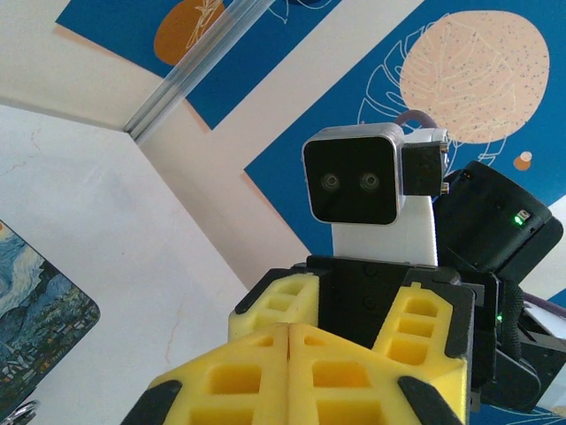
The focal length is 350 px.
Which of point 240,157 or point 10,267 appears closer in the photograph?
point 10,267

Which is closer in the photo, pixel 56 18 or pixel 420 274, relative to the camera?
pixel 420 274

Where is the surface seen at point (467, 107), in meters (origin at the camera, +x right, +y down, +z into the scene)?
(0.330, -0.187, 0.619)

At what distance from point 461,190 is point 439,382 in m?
0.153

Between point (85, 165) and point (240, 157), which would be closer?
point (85, 165)

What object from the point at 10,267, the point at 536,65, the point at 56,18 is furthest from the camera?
the point at 536,65

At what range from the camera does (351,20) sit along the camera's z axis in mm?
666

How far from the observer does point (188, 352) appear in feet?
1.439

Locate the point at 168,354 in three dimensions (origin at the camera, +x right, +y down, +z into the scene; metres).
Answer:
(-0.137, 0.169, 0.411)

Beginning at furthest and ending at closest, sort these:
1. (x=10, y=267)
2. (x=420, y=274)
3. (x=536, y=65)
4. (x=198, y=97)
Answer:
(x=198, y=97), (x=536, y=65), (x=10, y=267), (x=420, y=274)

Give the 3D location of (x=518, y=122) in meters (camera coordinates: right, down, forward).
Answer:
(0.409, -0.155, 0.599)

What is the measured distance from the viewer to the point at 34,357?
0.224 metres

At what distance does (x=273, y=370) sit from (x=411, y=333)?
0.213ft

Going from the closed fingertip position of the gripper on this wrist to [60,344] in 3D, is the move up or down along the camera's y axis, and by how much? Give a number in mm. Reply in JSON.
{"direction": "down", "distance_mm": 59}

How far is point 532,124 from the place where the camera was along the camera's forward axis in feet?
1.946

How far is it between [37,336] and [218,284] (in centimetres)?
37.6

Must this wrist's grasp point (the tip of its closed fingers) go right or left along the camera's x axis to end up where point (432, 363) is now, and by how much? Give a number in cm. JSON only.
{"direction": "right", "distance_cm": 4.0}

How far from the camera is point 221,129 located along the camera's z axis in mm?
746

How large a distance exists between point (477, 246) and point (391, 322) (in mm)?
118

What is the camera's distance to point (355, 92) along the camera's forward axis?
0.670 meters

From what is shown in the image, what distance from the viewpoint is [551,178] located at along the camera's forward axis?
58.9 centimetres

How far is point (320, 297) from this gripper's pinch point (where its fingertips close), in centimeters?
6.2

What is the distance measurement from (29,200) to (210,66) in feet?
1.545

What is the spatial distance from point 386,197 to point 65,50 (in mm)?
585

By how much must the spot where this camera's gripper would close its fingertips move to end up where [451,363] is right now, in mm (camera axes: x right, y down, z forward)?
(45, 7, 2)

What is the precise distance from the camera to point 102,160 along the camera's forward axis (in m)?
0.581

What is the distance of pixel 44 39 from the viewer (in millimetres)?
493
